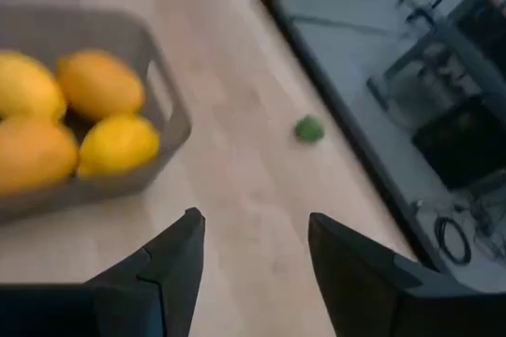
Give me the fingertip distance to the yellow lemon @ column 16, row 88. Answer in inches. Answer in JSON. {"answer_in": 8.3}
